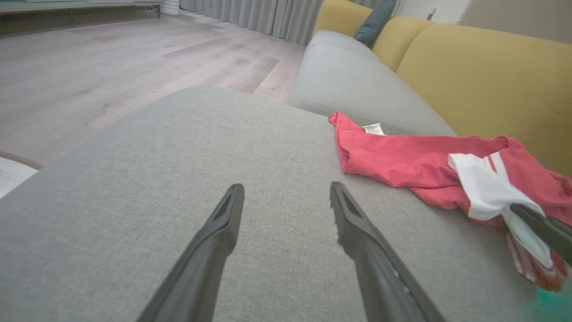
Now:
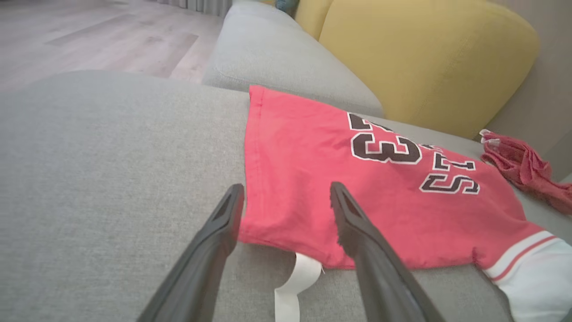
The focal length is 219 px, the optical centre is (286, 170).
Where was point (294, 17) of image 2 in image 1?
[372, 48]
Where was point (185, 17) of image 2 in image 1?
[269, 43]
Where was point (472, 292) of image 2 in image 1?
out of view
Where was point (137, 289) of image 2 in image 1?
[271, 263]
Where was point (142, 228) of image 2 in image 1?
[272, 218]
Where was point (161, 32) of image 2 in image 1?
[249, 55]
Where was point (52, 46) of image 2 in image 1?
[166, 59]
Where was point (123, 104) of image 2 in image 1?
[247, 119]
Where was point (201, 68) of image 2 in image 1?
[279, 89]
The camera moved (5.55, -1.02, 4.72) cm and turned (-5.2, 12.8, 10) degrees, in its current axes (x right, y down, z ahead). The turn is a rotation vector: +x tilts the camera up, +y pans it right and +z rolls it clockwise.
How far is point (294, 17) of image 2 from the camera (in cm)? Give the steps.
Same point in image 1: (372, 48)
Lens distortion: small
Without the rotation = (372, 48) rotated by (5.2, -12.8, -10) degrees = (299, 18)
Shift in x = 299 − 294 = 5 px, too small to triangulate
Estimated depth ≈ 212.8 cm
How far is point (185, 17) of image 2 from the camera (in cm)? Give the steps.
Same point in image 1: (269, 43)
Lens distortion: small
Without the rotation = (269, 43) rotated by (5.2, -12.8, -10) degrees = (189, 17)
Shift in x = 189 − 185 = 4 px, too small to triangulate
Estimated depth ≈ 252.2 cm
